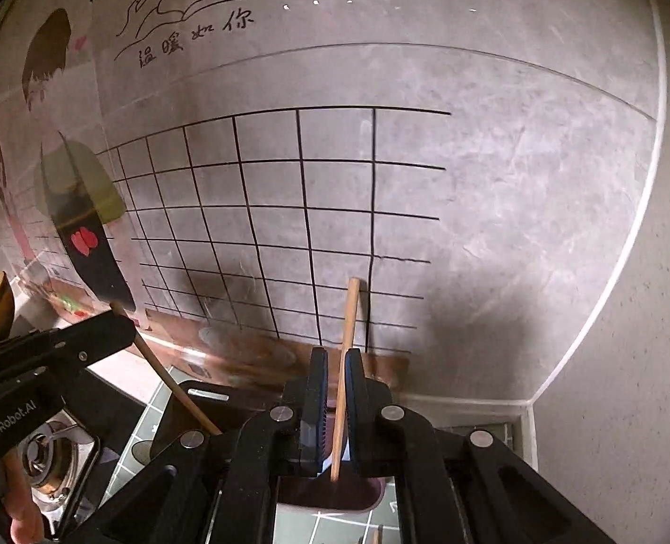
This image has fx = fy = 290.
Camera-to-point at [430, 40] range? I'd estimate 10.0 centimetres.
Quick one: the point at [538, 251] nearer the lens than the point at [553, 404]? yes
Please tell me the depth of the point at [513, 212] as seen from the camera. The camera is 14.2 centimetres from the point at [513, 212].
Could you tell me how far apart the point at [538, 251] and the point at [513, 212] really are? Roughly 3.4 centimetres in a straight line.
How far from the camera would you say the point at [132, 162] is? Somewhere near 17.9 centimetres.
How far is the point at [510, 295] from me, looking through this camera? 17.3 centimetres from the camera.
